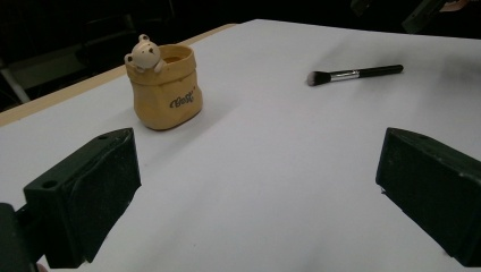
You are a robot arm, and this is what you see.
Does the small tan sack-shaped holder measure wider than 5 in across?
No
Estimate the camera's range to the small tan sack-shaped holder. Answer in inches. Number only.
9.8
